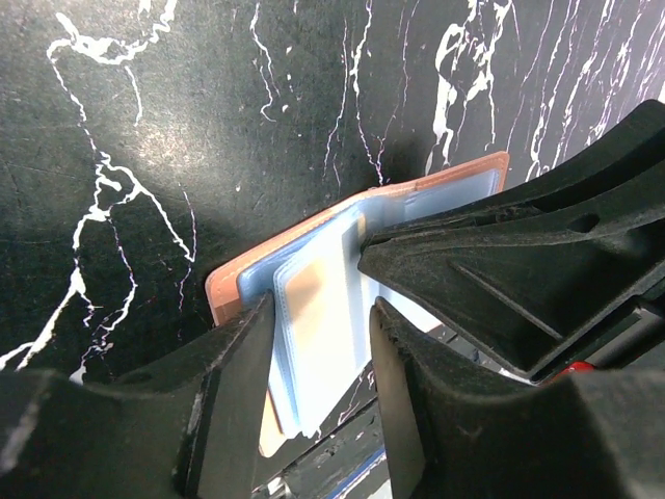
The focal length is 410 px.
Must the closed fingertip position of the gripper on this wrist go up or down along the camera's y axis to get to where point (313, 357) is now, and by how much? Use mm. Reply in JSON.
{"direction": "down", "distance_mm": 26}

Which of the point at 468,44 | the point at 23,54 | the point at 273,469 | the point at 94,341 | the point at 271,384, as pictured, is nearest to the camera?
the point at 23,54

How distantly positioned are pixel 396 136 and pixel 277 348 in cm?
10.1

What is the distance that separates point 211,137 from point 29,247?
0.053 m

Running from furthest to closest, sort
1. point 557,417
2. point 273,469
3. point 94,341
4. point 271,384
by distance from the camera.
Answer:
1. point 273,469
2. point 271,384
3. point 94,341
4. point 557,417

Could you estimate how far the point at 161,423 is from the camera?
0.049 m

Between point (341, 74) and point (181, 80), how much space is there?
58 mm

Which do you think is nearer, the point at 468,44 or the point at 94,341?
the point at 94,341

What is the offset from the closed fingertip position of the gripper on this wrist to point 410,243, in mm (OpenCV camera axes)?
(34, -22, 6)

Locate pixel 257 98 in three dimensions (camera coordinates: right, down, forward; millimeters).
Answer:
(-20, -46, 120)

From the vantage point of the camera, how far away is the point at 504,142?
0.252 m

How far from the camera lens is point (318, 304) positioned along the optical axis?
16.5cm

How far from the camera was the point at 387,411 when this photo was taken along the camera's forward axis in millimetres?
97

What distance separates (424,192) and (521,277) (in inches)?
2.09

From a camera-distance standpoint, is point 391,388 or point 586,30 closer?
point 391,388

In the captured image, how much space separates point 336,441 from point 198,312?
0.163 metres

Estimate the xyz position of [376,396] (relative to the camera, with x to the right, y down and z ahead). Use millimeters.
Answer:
(34, 94, 266)

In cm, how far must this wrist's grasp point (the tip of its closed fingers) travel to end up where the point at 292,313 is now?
1.3

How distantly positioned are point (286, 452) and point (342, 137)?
0.528 ft

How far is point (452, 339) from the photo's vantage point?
335 mm

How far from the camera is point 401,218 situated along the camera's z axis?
179 mm

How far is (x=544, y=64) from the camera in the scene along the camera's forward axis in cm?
24.9

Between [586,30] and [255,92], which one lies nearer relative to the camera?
[255,92]

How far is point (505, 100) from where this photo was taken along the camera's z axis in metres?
0.231

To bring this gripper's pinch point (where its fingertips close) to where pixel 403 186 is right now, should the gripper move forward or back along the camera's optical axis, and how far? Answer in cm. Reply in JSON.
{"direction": "forward", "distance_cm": 2.7}

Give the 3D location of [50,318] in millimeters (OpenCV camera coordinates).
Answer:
(-70, 17, 103)

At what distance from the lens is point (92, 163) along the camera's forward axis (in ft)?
0.316
